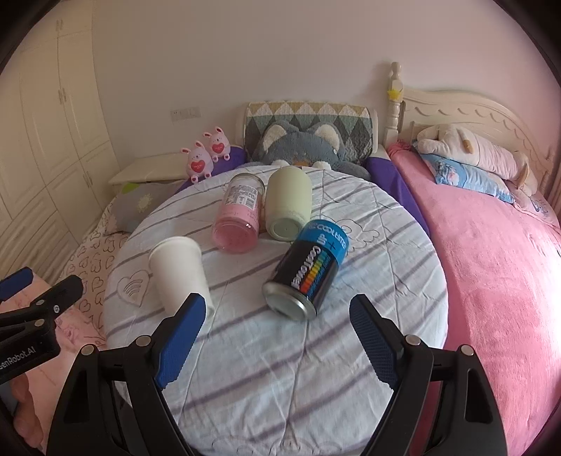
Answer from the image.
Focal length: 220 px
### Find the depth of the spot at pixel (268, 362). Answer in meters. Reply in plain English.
Relative to the camera, the spot at pixel (268, 362) sits at a depth of 0.197 m.

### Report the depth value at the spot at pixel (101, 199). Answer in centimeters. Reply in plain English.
The depth of the spot at pixel (101, 199) is 149.1 cm.

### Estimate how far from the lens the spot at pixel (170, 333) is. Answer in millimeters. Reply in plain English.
From the lens, the spot at pixel (170, 333) is about 76 mm away.

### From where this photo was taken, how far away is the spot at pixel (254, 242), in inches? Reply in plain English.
From the viewpoint of this photo, the spot at pixel (254, 242) is 12.0 in away.

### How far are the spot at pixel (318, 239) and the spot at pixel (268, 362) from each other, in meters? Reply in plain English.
As the crow flies, the spot at pixel (318, 239) to the spot at pixel (268, 362) is 0.144 m.

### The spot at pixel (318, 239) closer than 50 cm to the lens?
Yes

